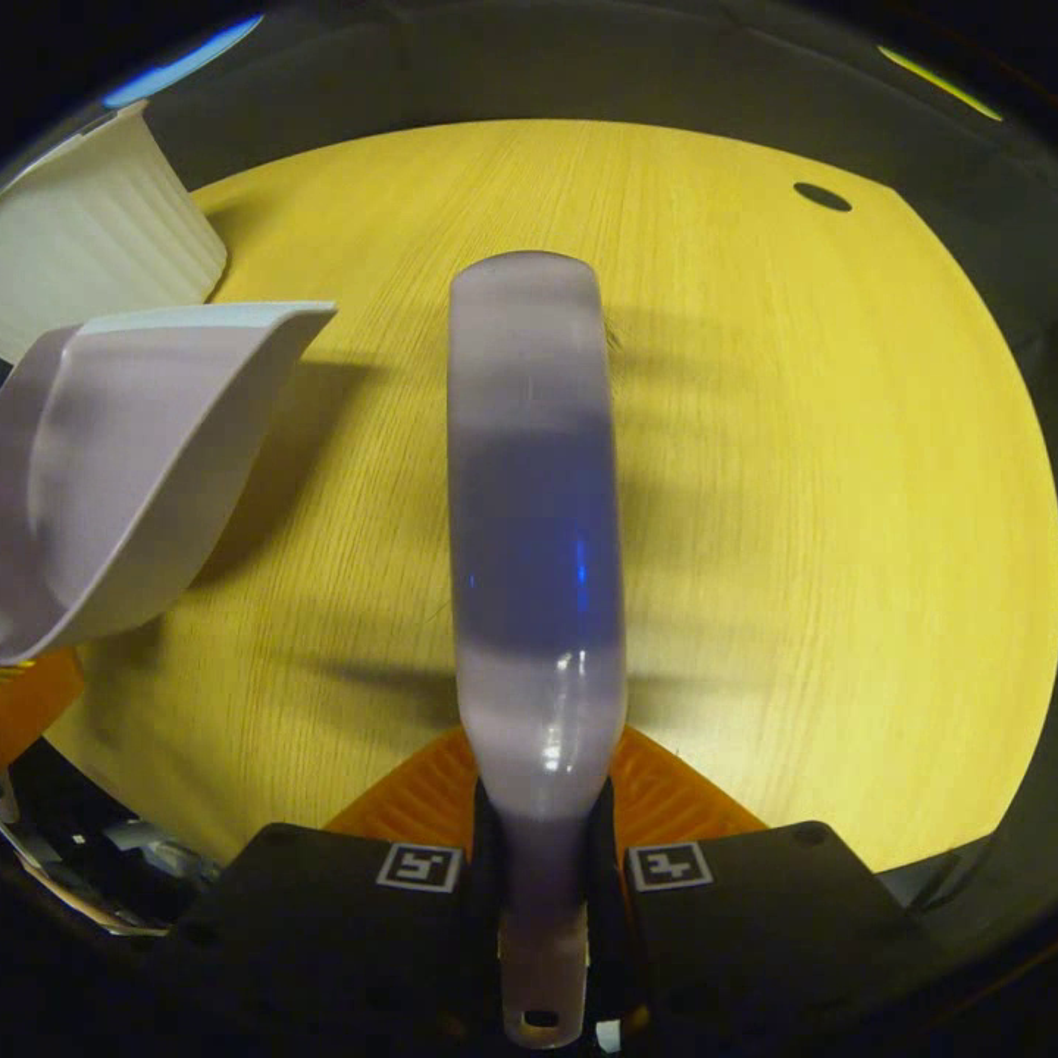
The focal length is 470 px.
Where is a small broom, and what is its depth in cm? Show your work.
Location: (531, 515)
Edge pixels: (456, 655), (623, 649)
Apparent span = sqrt((623 - 456)^2 + (655 - 649)^2) = 167 px
Physical span ≈ 3.5 cm
Depth = focal length * physical span / apparent span = 470 * 3.5 / 167 = 9.9 cm
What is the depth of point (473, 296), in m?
0.10
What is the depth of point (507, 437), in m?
0.09
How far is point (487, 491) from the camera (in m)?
0.09
